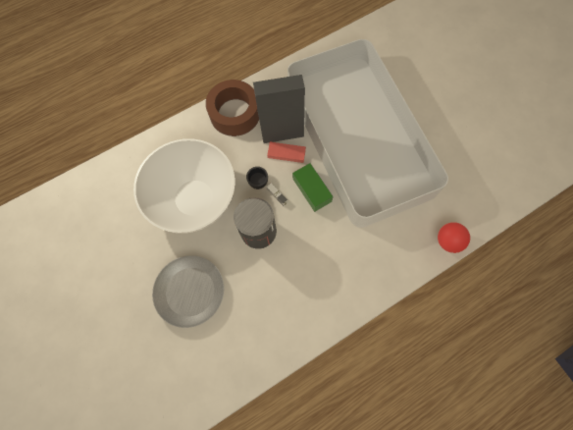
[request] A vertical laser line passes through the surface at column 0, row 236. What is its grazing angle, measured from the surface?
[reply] 90 degrees
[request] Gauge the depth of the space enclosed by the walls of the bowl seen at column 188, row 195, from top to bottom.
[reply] 78 millimeters
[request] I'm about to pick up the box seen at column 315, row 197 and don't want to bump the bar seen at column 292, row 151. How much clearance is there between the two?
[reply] 20 millimeters
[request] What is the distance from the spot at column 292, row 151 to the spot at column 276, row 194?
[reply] 107 millimeters
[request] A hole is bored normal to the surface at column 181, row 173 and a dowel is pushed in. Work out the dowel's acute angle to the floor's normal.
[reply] 43 degrees
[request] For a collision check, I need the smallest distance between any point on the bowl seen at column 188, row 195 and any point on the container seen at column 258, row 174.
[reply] 39 millimeters
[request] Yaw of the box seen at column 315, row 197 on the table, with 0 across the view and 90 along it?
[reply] 59 degrees
